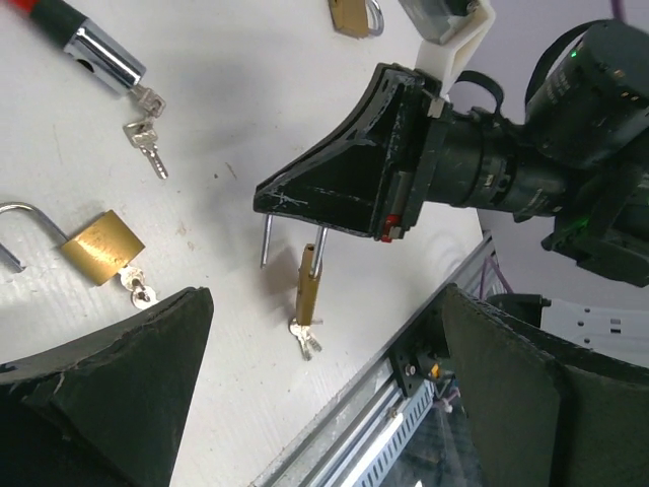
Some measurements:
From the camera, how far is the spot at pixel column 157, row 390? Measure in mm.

Approximately 104 mm

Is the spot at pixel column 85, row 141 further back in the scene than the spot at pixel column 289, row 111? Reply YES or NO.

NO

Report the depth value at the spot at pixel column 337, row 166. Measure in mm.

Approximately 247 mm

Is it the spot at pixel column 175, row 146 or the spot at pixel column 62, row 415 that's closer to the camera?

The spot at pixel column 62, row 415

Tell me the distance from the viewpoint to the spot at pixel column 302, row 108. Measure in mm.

Approximately 394 mm

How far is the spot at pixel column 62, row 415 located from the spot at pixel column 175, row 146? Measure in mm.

Approximately 252 mm

